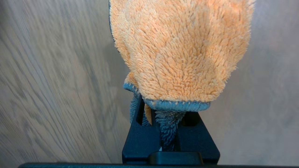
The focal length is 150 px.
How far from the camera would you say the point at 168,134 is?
8.5 centimetres

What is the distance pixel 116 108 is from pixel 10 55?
0.693ft

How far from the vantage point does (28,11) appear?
225 millimetres

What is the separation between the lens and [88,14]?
219 millimetres

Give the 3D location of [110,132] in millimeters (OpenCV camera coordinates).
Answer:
(-95, 111, 354)

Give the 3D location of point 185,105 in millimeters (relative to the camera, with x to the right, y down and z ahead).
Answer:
(17, 10, 73)

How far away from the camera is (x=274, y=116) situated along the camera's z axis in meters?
0.277

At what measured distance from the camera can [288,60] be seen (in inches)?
8.65

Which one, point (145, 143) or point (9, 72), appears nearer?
point (145, 143)

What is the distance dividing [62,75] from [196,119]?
0.274 meters

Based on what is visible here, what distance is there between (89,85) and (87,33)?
0.327 feet

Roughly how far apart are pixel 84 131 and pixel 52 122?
0.076m

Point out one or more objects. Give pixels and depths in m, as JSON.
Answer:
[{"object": "orange cloth", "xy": [182, 51], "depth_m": 0.065}]

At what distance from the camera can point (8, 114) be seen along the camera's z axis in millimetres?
346

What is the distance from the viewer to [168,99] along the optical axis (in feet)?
0.236

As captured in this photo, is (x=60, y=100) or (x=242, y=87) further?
(x=60, y=100)

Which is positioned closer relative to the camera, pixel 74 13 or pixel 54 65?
pixel 74 13

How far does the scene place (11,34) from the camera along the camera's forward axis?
0.807ft
